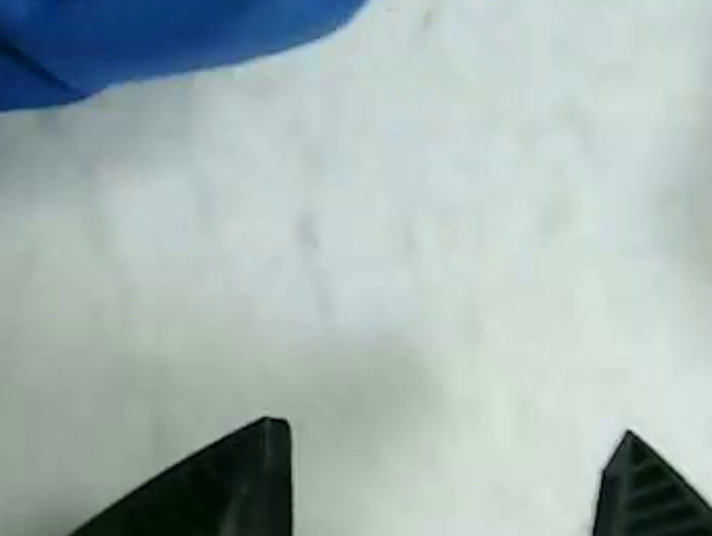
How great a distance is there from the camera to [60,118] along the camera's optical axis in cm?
16.5

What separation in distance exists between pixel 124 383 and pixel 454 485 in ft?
0.192

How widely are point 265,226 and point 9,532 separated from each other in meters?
0.066

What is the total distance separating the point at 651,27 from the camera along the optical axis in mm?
199

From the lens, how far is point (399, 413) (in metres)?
0.159

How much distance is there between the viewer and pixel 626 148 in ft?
0.616

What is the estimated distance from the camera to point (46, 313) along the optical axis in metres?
0.153

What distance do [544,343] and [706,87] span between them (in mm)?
70

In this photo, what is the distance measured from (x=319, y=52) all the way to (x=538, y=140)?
4.6 centimetres

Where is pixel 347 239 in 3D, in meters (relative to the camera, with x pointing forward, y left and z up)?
(0.169, 0.001, 0.005)

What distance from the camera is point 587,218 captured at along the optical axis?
18.0cm

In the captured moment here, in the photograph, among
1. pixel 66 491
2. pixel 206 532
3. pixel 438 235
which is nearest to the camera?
pixel 206 532

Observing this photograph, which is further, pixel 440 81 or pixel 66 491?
pixel 440 81

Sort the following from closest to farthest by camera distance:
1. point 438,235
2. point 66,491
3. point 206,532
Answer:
point 206,532 < point 66,491 < point 438,235

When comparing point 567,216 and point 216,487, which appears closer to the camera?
point 216,487

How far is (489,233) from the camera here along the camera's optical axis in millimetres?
175

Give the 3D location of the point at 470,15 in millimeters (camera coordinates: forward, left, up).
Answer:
(191, -23, 51)

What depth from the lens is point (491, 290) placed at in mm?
171

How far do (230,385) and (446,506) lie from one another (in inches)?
1.65

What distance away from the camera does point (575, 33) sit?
0.638 ft

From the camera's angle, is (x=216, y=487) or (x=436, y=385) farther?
(x=436, y=385)

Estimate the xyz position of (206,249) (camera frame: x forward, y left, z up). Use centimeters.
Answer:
(16.2, 2.6, 0.3)

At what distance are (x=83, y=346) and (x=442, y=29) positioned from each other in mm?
94
